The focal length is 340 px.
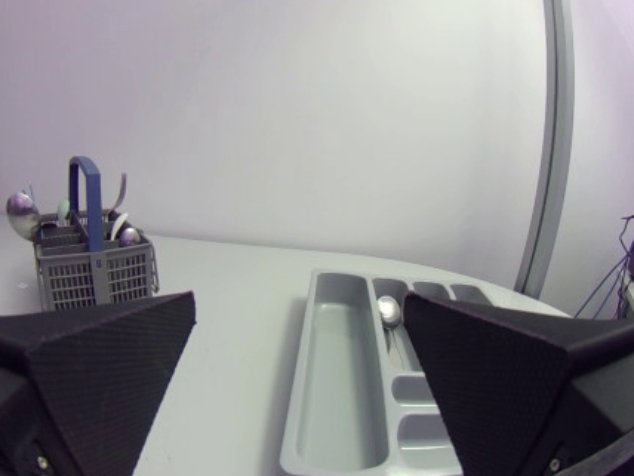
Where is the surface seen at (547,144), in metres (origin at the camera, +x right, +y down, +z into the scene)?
(0.499, -0.190, 0.582)

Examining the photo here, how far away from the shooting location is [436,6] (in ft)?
2.225

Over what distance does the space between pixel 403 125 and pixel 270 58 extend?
35.6 cm

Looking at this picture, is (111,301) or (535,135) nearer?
(111,301)

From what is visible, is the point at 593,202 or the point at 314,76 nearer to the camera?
the point at 314,76

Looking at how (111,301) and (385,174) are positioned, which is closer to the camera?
(111,301)

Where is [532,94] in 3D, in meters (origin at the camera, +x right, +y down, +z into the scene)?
(0.629, -0.399, 0.761)

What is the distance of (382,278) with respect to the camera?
0.524 metres

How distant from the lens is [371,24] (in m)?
0.687

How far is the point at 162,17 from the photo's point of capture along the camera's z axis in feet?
2.084

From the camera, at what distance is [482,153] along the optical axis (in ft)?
2.626

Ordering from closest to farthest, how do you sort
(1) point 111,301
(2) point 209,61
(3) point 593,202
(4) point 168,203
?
(1) point 111,301
(2) point 209,61
(4) point 168,203
(3) point 593,202

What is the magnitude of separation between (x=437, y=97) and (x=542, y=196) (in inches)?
13.92

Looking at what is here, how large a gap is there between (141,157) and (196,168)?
150mm

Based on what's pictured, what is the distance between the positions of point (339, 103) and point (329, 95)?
0.098ft

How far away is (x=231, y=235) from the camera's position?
81.0 cm

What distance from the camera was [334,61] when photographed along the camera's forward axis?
27.93 inches

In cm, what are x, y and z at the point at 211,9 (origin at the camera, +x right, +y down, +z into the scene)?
(-25.2, -54.5, 64.4)

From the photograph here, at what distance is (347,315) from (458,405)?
1.474 ft

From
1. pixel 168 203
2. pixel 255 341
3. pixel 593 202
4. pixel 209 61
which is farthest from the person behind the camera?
pixel 593 202

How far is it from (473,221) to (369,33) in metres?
0.559

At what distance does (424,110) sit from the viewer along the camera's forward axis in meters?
0.758

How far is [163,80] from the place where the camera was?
68.6 centimetres
